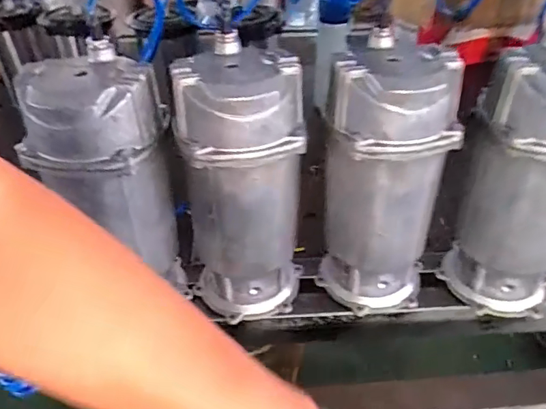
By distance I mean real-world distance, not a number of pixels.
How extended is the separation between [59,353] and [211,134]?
0.237 metres

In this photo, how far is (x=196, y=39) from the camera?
2.823 ft

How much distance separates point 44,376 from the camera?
27.2 centimetres

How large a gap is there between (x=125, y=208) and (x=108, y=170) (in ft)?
0.190

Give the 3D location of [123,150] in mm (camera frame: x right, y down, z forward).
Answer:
(-137, -49, 441)

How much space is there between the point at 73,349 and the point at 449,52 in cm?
41.1

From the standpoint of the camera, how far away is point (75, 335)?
0.271 meters

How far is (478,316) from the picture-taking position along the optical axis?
59.7cm

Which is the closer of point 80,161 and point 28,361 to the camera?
point 28,361

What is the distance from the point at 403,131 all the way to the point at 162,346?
289mm

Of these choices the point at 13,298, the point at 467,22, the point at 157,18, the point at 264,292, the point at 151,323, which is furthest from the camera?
the point at 467,22

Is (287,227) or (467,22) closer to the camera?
(287,227)

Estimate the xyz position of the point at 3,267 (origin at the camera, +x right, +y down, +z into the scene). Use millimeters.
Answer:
(-140, 33, 250)

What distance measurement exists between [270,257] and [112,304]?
278 millimetres

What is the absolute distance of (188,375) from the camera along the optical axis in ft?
0.942

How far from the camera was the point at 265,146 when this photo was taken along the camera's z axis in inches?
17.79

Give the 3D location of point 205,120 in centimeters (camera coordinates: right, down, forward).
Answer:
(-6.1, -7.7, 43.8)

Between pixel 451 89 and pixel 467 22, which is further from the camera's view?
pixel 467 22

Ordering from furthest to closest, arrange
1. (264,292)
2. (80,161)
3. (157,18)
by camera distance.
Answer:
(157,18)
(264,292)
(80,161)

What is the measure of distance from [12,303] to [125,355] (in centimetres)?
6.7

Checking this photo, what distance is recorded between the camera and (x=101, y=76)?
44.8 centimetres

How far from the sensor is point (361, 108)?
1.458ft

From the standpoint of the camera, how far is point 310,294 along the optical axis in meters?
0.619
